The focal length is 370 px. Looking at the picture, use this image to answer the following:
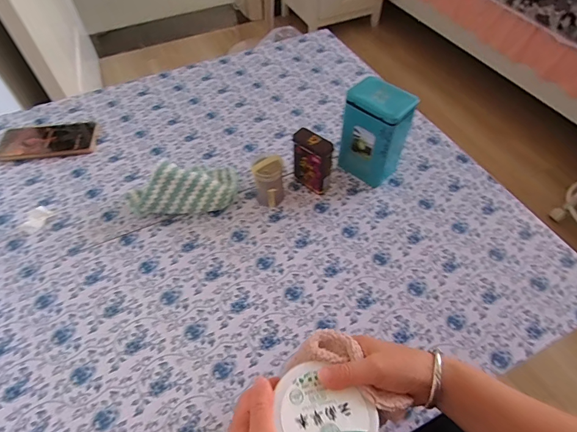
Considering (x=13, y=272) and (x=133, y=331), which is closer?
(x=133, y=331)

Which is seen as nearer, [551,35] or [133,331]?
[133,331]

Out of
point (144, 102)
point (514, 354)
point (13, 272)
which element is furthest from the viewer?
point (144, 102)

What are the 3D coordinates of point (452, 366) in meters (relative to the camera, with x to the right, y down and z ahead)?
(0.148, 0.136, 0.330)

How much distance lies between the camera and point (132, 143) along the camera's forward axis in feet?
2.197

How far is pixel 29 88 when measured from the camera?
1049 millimetres

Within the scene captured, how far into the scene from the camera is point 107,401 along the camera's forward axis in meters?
0.411

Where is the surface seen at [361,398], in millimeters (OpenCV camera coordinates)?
(64, 162, 324)

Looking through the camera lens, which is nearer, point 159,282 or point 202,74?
point 159,282

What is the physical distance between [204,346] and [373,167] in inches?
13.91

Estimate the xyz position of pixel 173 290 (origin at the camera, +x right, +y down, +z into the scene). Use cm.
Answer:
(-15.4, 10.0, 49.2)

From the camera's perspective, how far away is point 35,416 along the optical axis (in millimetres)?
402

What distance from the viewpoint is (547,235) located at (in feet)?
1.776

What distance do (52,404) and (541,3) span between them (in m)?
1.852

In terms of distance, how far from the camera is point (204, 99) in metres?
0.745

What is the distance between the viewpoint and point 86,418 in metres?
0.400

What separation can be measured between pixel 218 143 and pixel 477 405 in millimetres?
542

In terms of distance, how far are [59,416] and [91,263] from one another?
19.3 cm

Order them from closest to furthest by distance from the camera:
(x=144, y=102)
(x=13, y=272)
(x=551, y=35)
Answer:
(x=13, y=272), (x=144, y=102), (x=551, y=35)

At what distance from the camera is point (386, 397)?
32.2cm

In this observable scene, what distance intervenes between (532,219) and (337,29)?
2007 millimetres

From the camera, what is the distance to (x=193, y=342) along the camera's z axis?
1.476 ft

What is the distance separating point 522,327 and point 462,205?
0.196 meters
